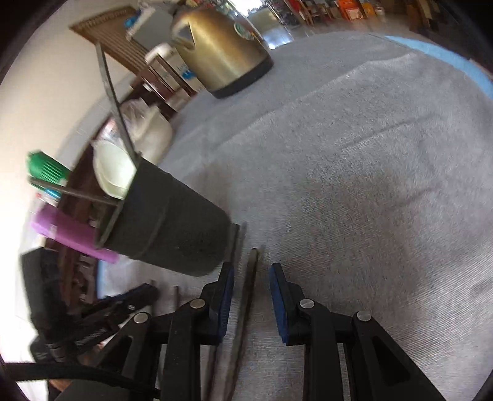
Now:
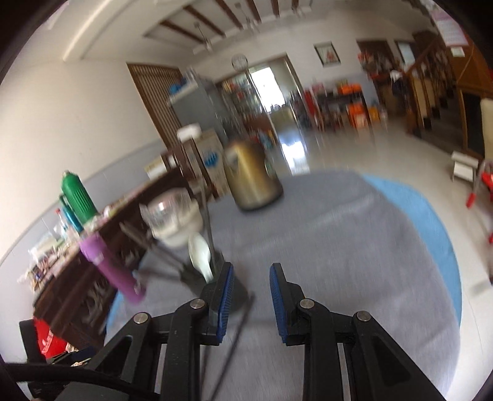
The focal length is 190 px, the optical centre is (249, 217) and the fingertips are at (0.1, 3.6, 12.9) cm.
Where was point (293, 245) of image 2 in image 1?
[302, 116]
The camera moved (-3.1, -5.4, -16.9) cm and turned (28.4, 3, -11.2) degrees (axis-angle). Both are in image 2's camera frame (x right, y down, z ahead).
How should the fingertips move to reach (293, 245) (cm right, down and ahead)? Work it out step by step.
Match in image 1: (302, 116)
Lens distortion: too large to triangulate
Depth ≈ 37.4 cm
Right of the camera ≈ 9.0 cm
Down from the camera ≈ 5.8 cm
From the fingertips = (right, down, depth) - fingertips = (9.0, 5.8, 37.4) - (0.1, 3.6, 12.9) = (8.9, 2.2, 24.5) cm
Between the fingers? no
